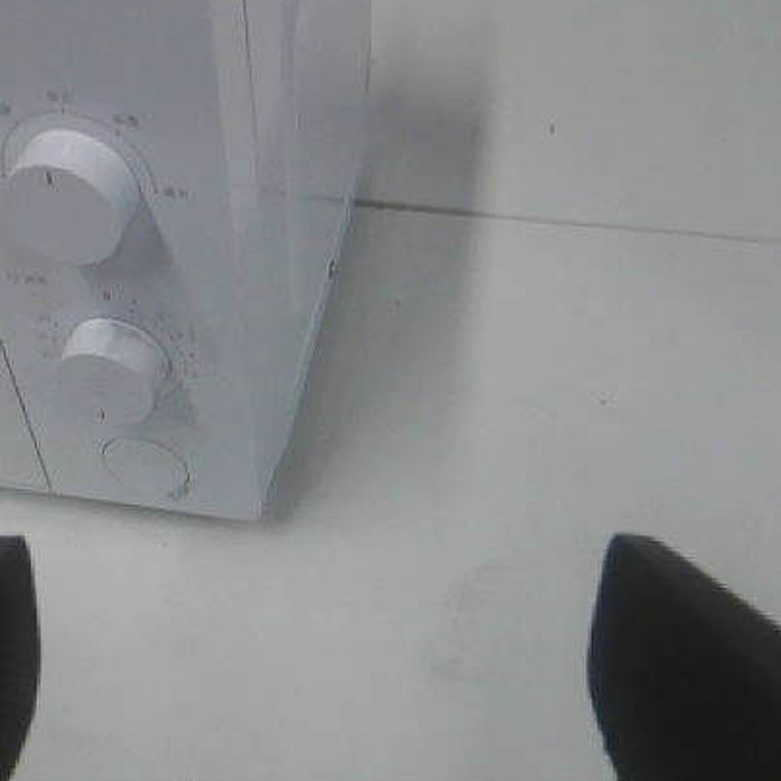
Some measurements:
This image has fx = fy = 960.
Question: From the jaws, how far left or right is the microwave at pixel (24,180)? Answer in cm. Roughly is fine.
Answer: Left 8 centimeters

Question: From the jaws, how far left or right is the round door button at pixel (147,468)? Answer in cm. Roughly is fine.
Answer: Left 6 centimeters

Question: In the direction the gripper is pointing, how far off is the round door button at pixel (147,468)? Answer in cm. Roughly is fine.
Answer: 24 centimeters

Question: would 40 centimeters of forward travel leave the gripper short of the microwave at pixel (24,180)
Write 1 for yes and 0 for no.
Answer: 0

